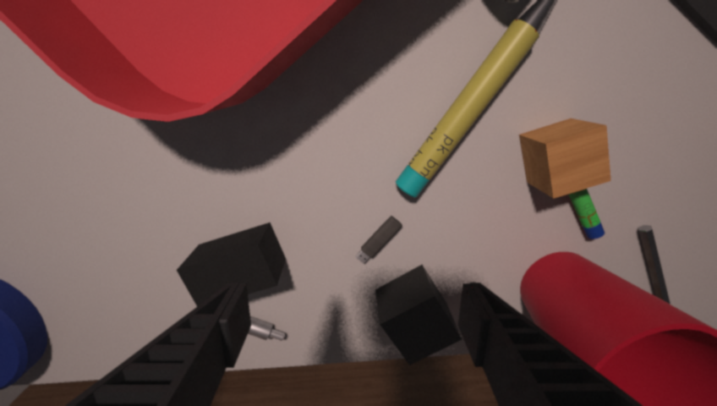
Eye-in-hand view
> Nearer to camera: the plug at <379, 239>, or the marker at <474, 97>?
The marker
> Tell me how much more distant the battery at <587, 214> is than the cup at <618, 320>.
5.5 centimetres
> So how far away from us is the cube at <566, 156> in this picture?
18.9 centimetres
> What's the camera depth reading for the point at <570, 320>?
19.1 centimetres
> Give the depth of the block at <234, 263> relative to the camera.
20.4 centimetres
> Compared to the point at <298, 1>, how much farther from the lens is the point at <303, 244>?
5.1 centimetres
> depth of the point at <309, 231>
23.4 centimetres
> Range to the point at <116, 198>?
22.3 centimetres
